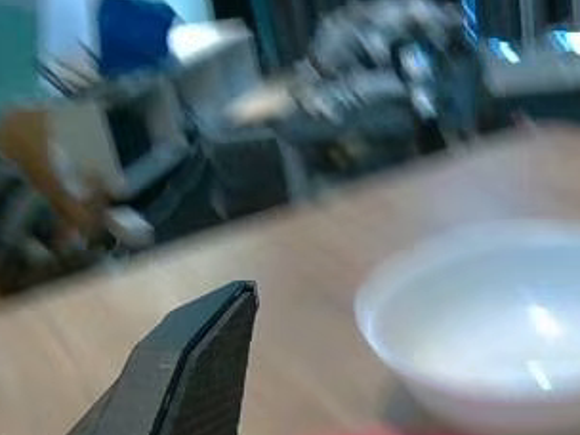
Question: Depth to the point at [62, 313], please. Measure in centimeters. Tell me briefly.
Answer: The z-distance from the camera to the point at [62, 313] is 56cm.

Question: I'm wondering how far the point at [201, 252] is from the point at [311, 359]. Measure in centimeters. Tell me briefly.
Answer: Measured in 3D, the distance from the point at [311, 359] to the point at [201, 252] is 22cm.

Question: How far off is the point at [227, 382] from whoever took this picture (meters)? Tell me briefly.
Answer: The point at [227, 382] appears at a camera distance of 0.09m.

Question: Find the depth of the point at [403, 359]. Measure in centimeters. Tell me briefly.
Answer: From the lens, the point at [403, 359] is about 35cm away.

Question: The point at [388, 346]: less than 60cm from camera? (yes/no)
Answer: Yes

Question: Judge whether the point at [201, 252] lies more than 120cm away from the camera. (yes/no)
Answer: No

